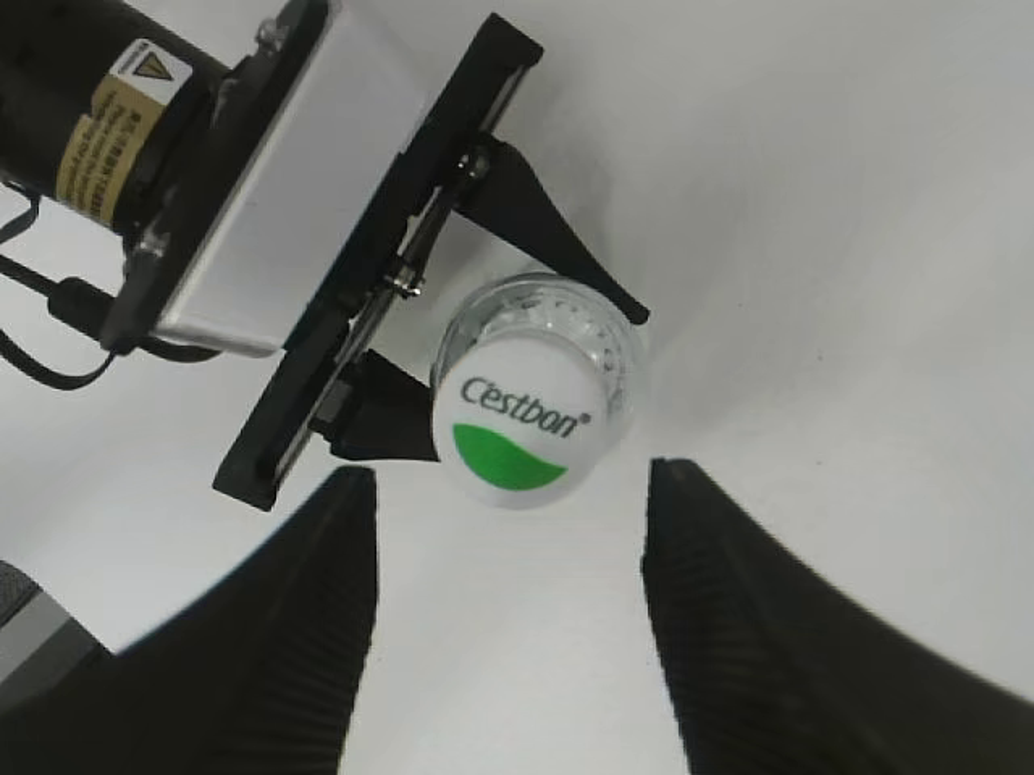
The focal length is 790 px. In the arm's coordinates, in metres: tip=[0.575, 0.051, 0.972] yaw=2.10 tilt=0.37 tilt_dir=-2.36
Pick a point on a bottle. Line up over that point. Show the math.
Bottle: at (537, 378)
Where the gripper would land: (518, 503)
Error right in the picture: about 0.003 m
Error up in the picture: about 0.021 m
Picture right, in the arm's axes = (cos(yaw), sin(yaw)) = (cos(2.10), sin(2.10)) = (-0.505, 0.863)
Picture up, in the arm's axes = (-sin(yaw), cos(yaw)) = (-0.863, -0.505)
Move = error right * picture right + error up * picture up = 0.003 * (-0.505, 0.863) + 0.021 * (-0.863, -0.505) = (-0.020, -0.008) m
New position = tip + move = (0.575, 0.051) + (-0.020, -0.008) = (0.555, 0.043) m
Distance to move = sqrt((-0.020)^2 + (-0.008)^2) = 0.022 m
Lined up to begin with (within 0.02 m)? 0.022 >= 0.02, so no
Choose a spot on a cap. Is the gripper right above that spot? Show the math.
Cap: at (522, 435)
Where the gripper would land: (518, 503)
Error right in the picture: about 0.001 m
Error up in the picture: about 0.012 m
Picture right, in the arm's axes = (cos(yaw), sin(yaw)) = (cos(2.10), sin(2.10)) = (-0.505, 0.863)
Picture up, in the arm's axes = (-sin(yaw), cos(yaw)) = (-0.863, -0.505)
Move = error right * picture right + error up * picture up = 0.001 * (-0.505, 0.863) + 0.012 * (-0.863, -0.505) = (-0.011, -0.005) m
New position = tip + move = (0.575, 0.051) + (-0.011, -0.005) = (0.564, 0.046) m
Distance to move = sqrt((-0.011)^2 + (-0.005)^2) = 0.012 m
Lined up (within 0.02 m)? 0.012 < 0.02, so yes
